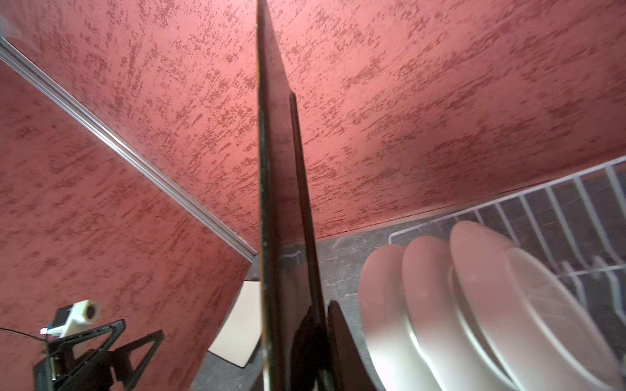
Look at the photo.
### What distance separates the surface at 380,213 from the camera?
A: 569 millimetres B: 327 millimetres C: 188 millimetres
A

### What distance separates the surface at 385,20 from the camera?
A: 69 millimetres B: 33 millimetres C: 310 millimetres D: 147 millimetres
C

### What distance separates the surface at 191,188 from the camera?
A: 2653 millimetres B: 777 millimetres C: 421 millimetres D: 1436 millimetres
B

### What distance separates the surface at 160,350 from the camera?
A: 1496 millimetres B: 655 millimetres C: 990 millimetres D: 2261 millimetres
B

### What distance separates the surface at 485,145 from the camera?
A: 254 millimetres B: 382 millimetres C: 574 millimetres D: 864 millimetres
B

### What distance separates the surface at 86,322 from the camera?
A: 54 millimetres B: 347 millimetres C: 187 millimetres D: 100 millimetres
B

